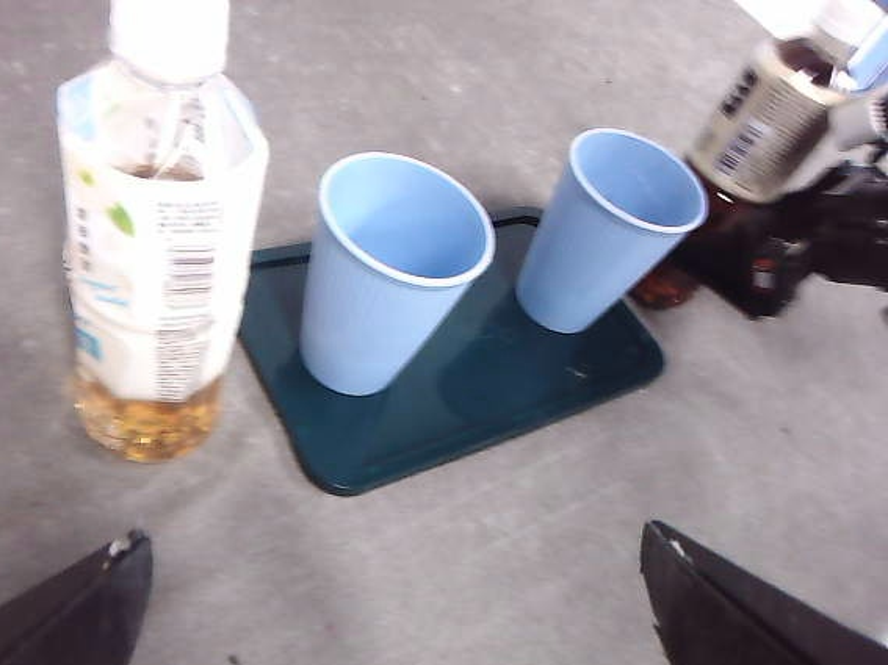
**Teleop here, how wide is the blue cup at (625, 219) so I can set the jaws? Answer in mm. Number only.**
73

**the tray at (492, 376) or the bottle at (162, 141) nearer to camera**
bottle

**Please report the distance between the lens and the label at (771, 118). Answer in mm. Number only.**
395

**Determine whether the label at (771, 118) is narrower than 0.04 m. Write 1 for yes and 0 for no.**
0

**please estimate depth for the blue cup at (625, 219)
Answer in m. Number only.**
0.376

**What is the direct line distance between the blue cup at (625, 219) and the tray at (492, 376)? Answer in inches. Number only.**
4.5

